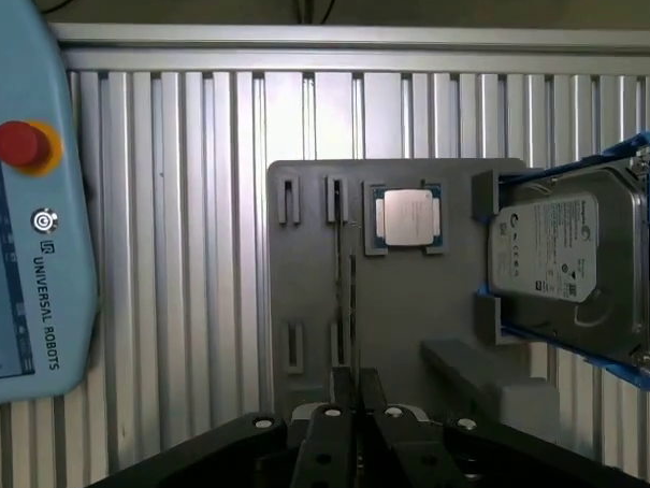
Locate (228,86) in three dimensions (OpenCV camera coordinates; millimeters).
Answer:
(-76, -123, 332)

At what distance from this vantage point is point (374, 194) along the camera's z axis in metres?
0.319

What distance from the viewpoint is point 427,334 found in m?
0.329

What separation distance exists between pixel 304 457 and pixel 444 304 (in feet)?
0.867

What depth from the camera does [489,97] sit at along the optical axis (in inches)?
13.55

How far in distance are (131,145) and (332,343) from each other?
217mm

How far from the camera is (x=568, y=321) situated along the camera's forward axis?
23.5cm

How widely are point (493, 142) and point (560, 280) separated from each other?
0.145 m

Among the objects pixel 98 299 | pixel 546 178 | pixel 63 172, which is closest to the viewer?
pixel 546 178

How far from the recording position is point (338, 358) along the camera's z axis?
0.316 meters

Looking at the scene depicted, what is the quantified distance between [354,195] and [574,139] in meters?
0.191

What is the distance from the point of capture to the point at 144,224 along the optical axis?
326mm

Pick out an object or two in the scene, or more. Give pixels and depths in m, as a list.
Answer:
- grey holder (408, 312): 0.328 m

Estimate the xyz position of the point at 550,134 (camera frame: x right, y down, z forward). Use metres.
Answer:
(0.188, -0.091, 0.352)

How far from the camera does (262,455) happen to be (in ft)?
0.314

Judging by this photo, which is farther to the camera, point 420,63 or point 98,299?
point 420,63

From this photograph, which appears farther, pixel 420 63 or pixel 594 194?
pixel 420 63

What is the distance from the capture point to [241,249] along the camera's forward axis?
331mm
